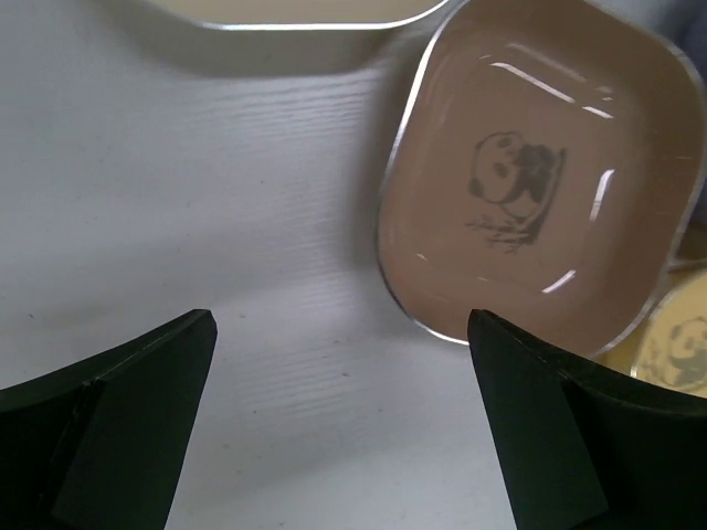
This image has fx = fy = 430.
- brown plate (x, y): [540, 187]
- deeper of the surface at [386, 462] and the surface at [188, 41]: the surface at [386, 462]
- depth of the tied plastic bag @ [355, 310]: not in the image
